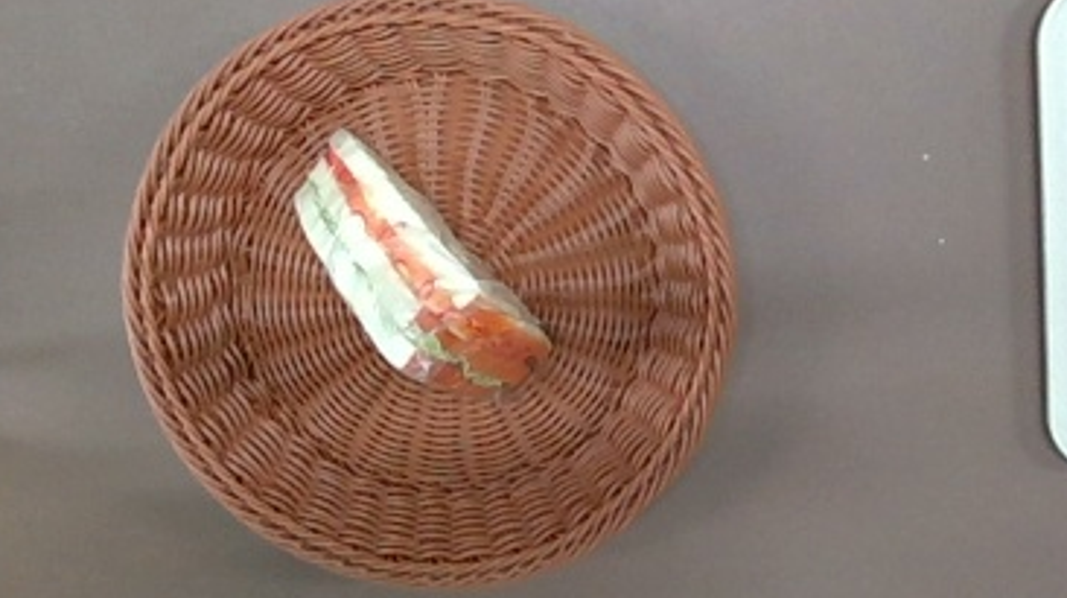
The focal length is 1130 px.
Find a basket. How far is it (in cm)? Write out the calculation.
Pixel: (243, 392)
Opposite edges: (123, 288), (736, 288)
Apparent span = 736 − 123 = 613 px
True span ≈ 29.3 cm
Depth = focal length × true span ÷ apparent span = 1130 × 29.3 ÷ 613 = 54.0 cm
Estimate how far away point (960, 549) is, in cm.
64.1
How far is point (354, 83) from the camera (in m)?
0.562
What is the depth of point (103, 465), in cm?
61.5
